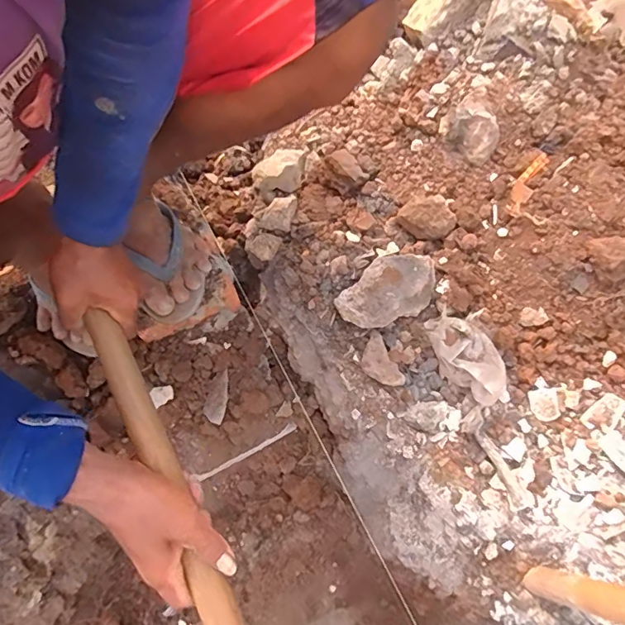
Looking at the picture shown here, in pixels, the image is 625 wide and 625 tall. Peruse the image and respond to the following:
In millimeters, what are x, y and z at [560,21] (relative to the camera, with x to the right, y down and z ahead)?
(355, -417, 684)

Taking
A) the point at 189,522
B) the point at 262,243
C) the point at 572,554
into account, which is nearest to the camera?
the point at 189,522

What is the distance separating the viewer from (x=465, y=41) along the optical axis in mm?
727

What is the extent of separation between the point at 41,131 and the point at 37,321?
1.323 ft

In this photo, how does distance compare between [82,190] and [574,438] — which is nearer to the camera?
[82,190]

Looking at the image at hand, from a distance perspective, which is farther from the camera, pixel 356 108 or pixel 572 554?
pixel 356 108

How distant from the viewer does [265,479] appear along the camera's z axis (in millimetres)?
786

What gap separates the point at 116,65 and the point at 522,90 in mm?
593

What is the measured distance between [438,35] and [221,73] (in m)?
0.444

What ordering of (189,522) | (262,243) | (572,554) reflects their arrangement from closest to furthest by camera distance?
(189,522)
(572,554)
(262,243)

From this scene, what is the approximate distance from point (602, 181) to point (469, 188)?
0.168 metres

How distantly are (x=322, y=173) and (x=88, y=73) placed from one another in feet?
1.380

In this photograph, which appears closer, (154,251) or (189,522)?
(189,522)

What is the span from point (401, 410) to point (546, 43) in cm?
57.0

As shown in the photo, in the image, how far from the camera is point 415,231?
26.78 inches

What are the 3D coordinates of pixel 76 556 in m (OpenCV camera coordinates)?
(-0.332, 0.344, 0.671)

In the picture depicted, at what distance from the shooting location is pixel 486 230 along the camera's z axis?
0.660 meters

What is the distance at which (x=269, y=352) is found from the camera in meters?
0.785

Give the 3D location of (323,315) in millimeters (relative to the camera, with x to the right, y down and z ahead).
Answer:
(16, 4, 674)

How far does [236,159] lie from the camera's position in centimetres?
87.6

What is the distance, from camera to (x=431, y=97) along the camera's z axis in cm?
72.7

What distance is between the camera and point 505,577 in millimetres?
608

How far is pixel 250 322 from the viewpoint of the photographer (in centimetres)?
77.8
